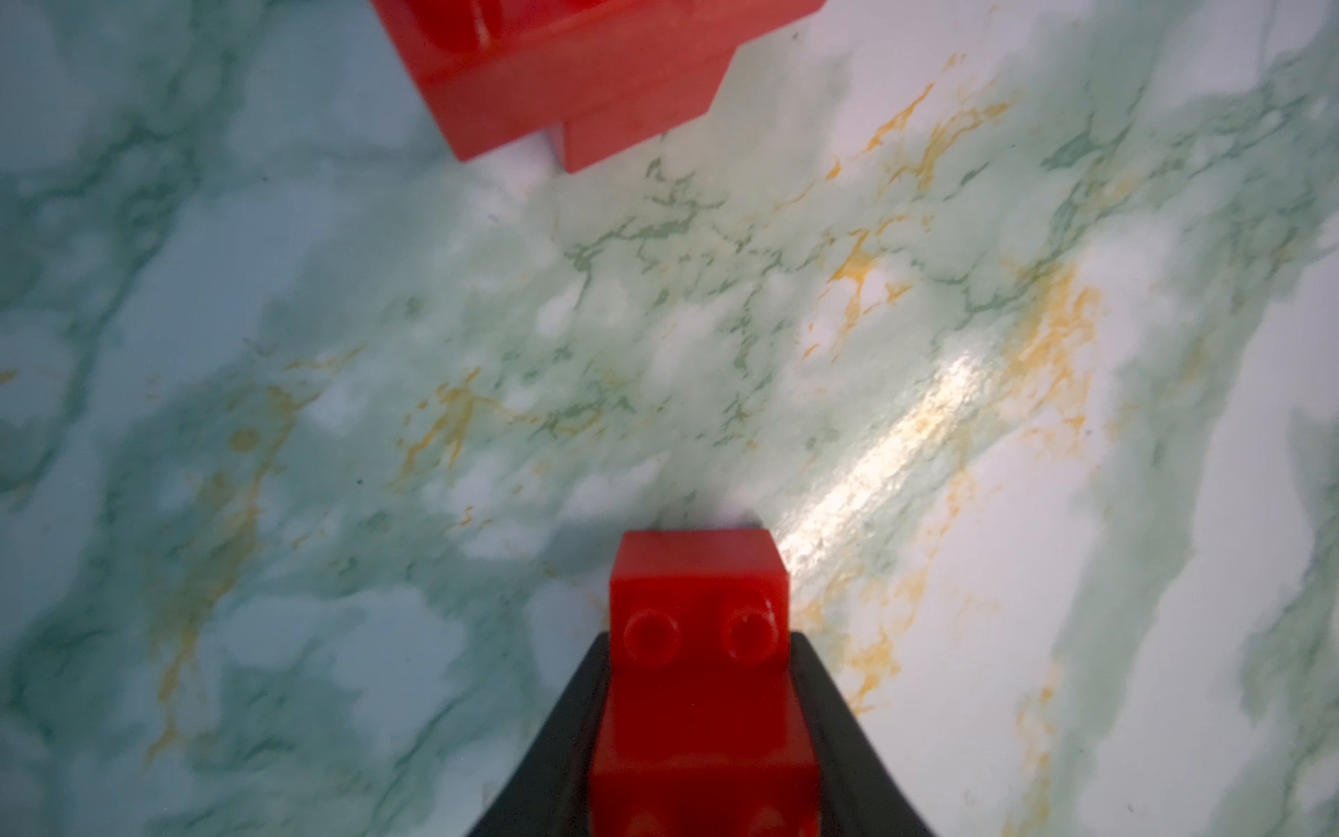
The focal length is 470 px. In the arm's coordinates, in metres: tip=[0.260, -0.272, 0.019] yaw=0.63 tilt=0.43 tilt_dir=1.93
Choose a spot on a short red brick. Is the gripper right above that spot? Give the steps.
Short red brick: pixel (697, 579)
Where the gripper would land: (691, 658)
Offset right in the picture ≈ -0.001 m
Offset up in the picture ≈ 0.021 m
Picture right, in the arm's axes = (cos(yaw), sin(yaw)) = (cos(0.63), sin(0.63)) = (0.808, 0.589)
Picture up, in the arm's axes = (-sin(yaw), cos(yaw)) = (-0.589, 0.808)
Move = offset right × picture right + offset up × picture up = -0.001 × (0.808, 0.589) + 0.021 × (-0.589, 0.808) = (-0.013, 0.016) m
Target = tip + move = (0.260, -0.272) + (-0.013, 0.016) = (0.247, -0.256) m
Length of the move = √((-0.013)² + 0.016²) = 0.021 m
Lined up (within 0.02 m)? 0.021 ≥ 0.02, so no
